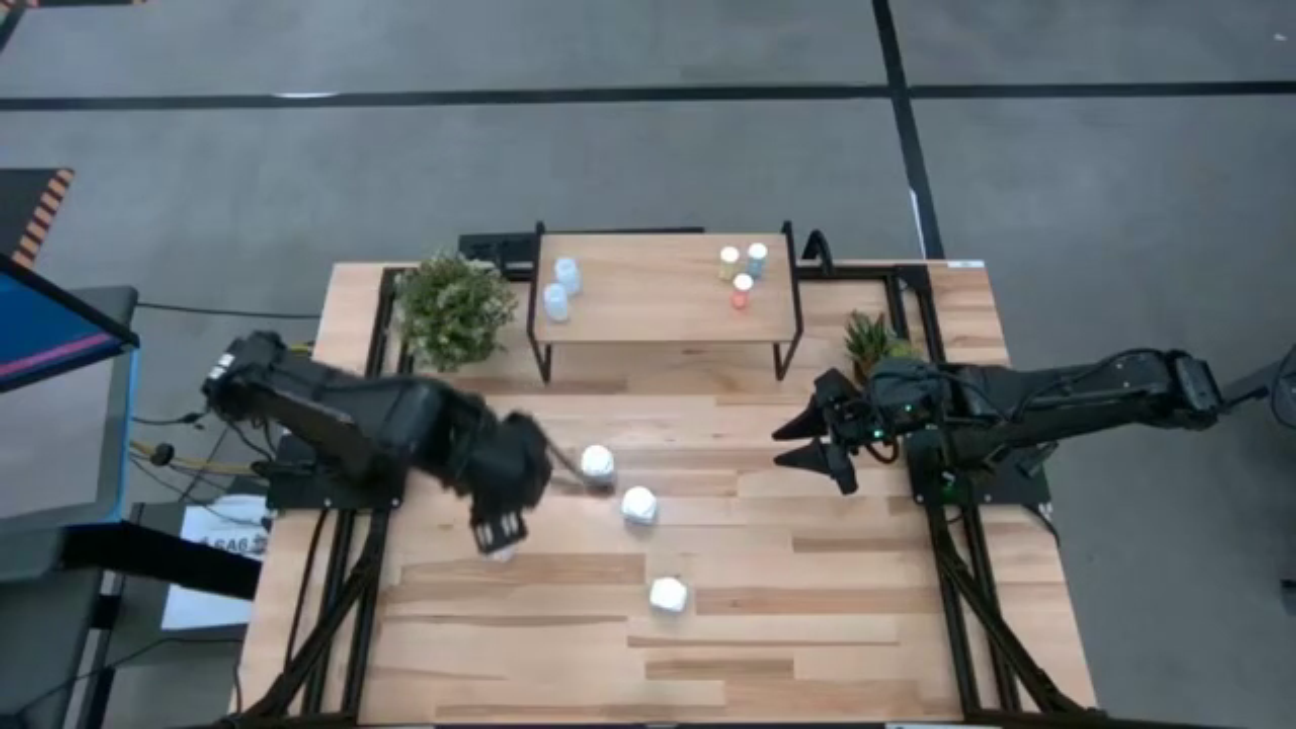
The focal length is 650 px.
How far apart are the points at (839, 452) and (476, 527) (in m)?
0.42
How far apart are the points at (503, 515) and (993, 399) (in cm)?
56.9
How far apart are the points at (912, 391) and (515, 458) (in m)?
0.43
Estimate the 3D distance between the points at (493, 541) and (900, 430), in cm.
49.7
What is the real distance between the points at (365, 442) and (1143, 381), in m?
0.96
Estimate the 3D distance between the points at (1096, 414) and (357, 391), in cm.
85.7
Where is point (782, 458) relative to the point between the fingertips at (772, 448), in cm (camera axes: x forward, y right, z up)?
-3.4, 0.6, -0.9
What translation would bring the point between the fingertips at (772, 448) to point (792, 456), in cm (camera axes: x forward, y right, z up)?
-4.4, 1.7, -0.5
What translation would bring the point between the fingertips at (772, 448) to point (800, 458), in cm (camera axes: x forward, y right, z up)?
-4.6, 2.7, -0.7
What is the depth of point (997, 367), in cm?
75.7
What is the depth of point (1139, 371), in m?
0.72
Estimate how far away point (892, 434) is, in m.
0.80
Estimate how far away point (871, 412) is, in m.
0.79
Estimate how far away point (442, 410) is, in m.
0.57
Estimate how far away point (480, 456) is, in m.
0.60
